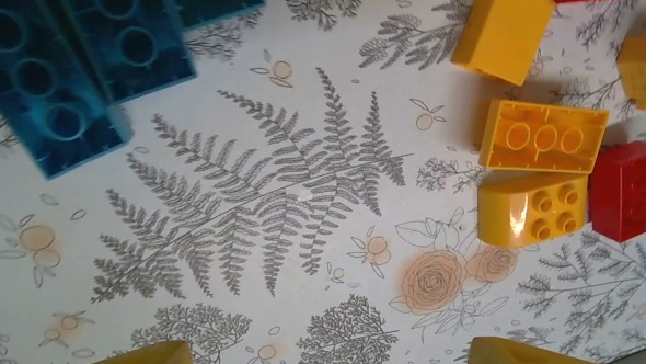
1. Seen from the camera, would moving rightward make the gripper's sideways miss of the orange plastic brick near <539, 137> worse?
no
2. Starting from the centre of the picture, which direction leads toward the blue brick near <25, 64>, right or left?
left
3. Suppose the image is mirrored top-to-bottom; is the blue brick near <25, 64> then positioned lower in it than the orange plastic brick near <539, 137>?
yes
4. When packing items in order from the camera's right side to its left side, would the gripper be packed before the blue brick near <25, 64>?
yes
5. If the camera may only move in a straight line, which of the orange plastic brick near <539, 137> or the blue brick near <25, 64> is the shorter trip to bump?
the blue brick
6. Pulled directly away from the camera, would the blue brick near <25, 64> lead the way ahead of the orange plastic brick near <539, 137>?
no
